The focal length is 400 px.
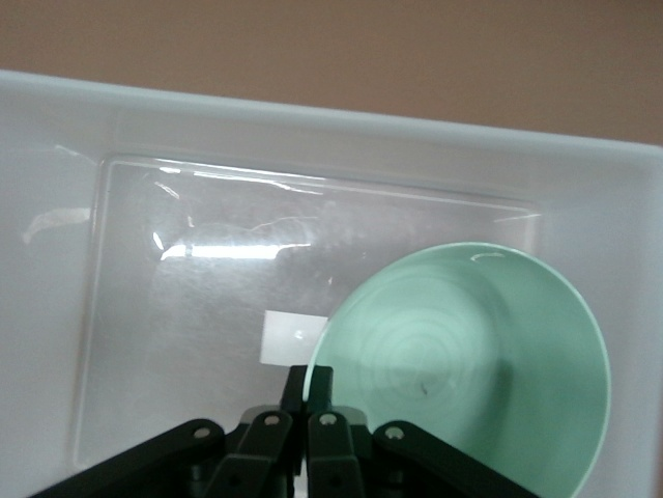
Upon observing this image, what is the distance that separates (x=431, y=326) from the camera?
7.52 inches

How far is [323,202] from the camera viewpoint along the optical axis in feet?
0.90

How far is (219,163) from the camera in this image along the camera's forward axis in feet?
0.89

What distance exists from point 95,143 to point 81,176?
0.03 m

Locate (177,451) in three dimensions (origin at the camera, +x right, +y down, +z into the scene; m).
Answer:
(-0.040, 0.051, 0.102)

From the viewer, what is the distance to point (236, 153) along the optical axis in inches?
9.65

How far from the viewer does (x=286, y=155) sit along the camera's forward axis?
0.24 metres

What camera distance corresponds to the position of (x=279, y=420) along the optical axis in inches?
4.63

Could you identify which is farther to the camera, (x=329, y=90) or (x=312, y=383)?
(x=329, y=90)

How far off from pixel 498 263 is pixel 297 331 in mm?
152

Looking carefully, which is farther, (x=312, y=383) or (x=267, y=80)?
(x=267, y=80)

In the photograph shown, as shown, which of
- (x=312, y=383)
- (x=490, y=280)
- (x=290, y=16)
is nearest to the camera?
(x=312, y=383)

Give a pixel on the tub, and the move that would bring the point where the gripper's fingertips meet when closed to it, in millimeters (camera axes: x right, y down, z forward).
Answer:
(155,156), offset (-110, -128, 105)

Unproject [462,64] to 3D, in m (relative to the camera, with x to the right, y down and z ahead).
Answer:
(0.088, -0.130, 0.275)

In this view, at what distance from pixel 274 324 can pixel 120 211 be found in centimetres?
13.0

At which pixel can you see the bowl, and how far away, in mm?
(477, 354), 190 mm

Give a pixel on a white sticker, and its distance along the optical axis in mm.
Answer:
(285, 338), 271 mm

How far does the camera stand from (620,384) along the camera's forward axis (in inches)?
7.39

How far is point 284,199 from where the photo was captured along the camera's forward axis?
27.3 cm

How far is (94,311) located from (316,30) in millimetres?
245
